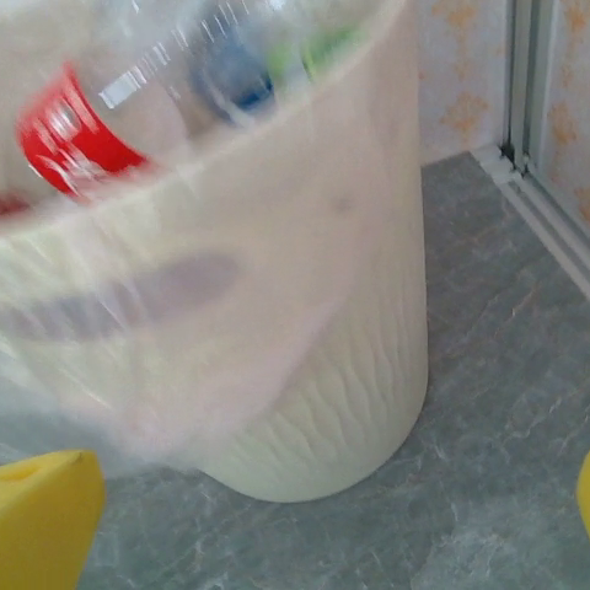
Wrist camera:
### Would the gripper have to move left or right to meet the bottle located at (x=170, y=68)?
left

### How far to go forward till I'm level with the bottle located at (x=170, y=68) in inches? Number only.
10.7

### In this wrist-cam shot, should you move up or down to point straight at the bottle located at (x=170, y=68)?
up

